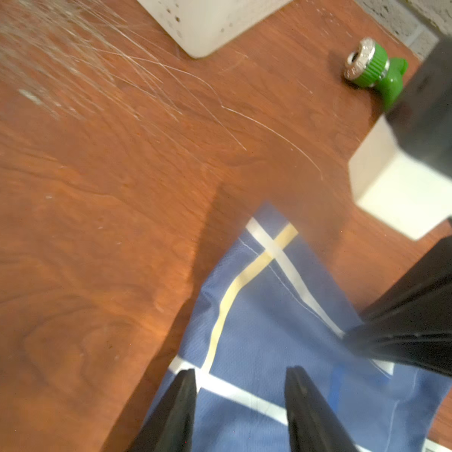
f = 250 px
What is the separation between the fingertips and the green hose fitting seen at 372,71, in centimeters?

30.2 centimeters

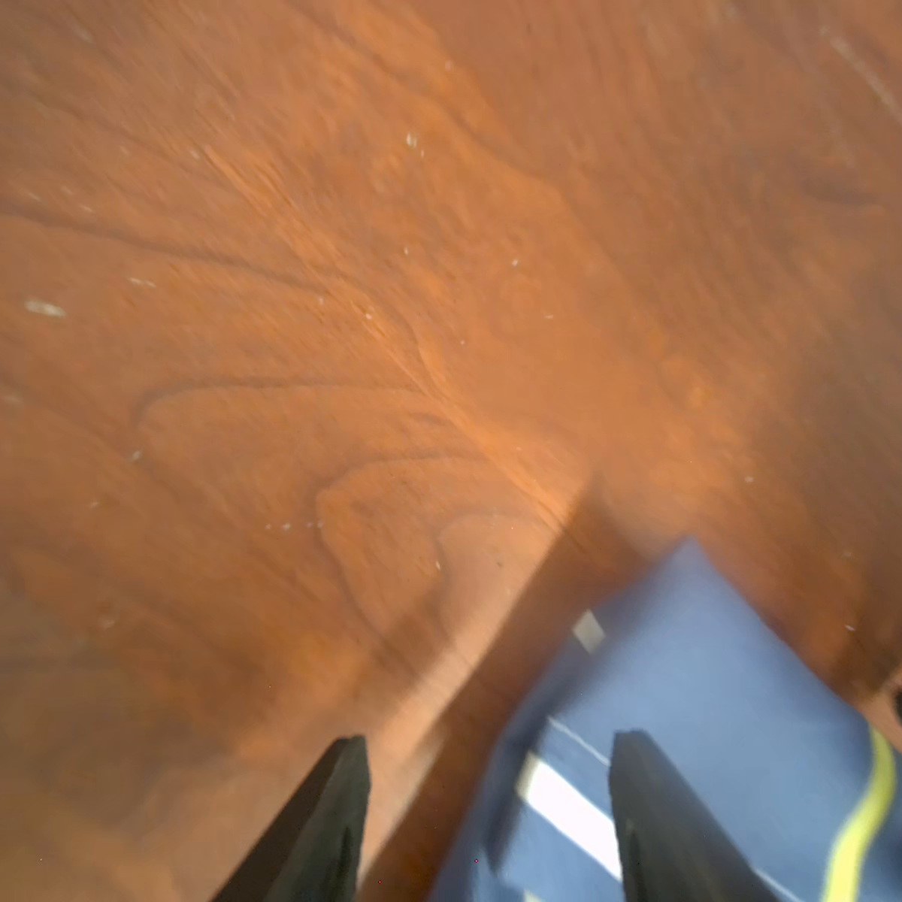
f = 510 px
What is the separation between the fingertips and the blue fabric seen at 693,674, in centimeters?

6.7 centimeters

